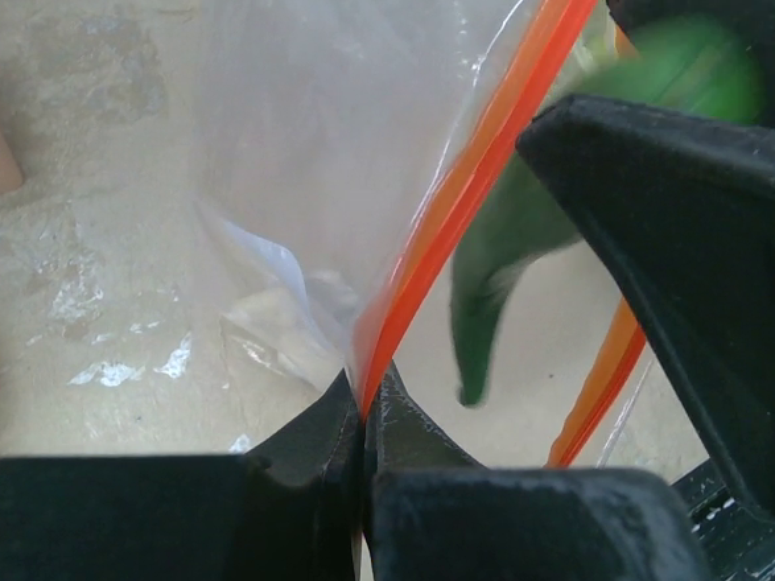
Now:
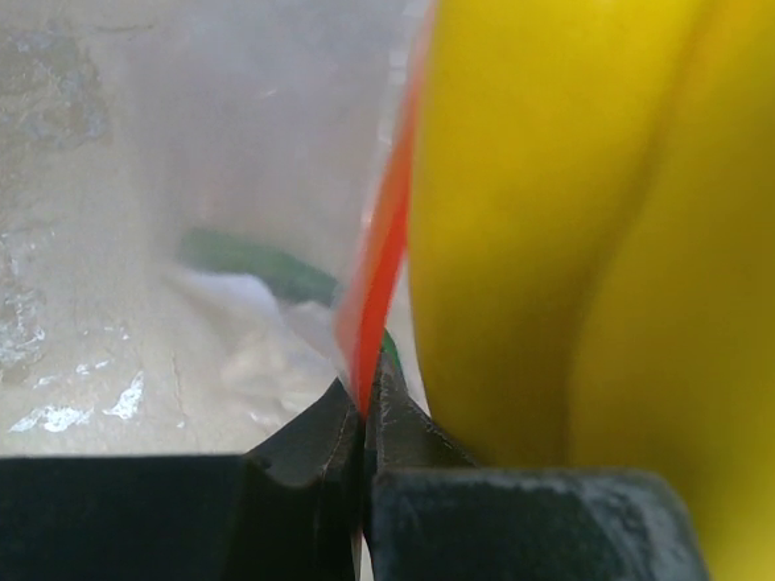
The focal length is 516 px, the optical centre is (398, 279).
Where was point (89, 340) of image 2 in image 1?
[142, 300]
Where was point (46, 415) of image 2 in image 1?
[103, 370]
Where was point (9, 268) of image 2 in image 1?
[74, 232]
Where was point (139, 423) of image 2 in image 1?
[186, 382]
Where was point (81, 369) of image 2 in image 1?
[134, 328]
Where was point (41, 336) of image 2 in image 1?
[100, 295]
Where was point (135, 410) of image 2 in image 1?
[183, 369]
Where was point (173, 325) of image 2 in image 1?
[221, 289]
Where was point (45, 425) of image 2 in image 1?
[101, 380]
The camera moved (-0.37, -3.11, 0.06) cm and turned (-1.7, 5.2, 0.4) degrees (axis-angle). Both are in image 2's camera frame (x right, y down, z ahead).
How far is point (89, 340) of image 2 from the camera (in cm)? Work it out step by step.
Same point in image 1: (142, 300)
Lens distortion: small
With the camera's turn undone = (142, 300) rotated by (1.7, -5.2, -0.4) degrees = (81, 287)
Shift in y = 287 - 340 = -53 px
Pixels from centre = 287 - 279 = 8 px
Depth = (focal length · move down - pixels from centre · move ahead) / shift = (516 · (-3.11) - 8 · 0.06) / (-53) = (-1604.76 - 0.48) / (-53) = -1605.24 / (-53) = 30.3 cm
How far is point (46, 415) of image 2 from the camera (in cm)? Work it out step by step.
Same point in image 1: (103, 370)
Lens distortion: small
With the camera's turn undone = (103, 370) rotated by (1.7, -5.2, -0.4) degrees = (40, 361)
Shift in y = 361 - 415 = -54 px
Pixels from centre = 361 - 279 = 82 px
Depth = (focal length · move down - pixels from centre · move ahead) / shift = (516 · (-3.11) - 82 · 0.06) / (-54) = (-1604.76 - 4.92) / (-54) = -1609.68 / (-54) = 29.8 cm
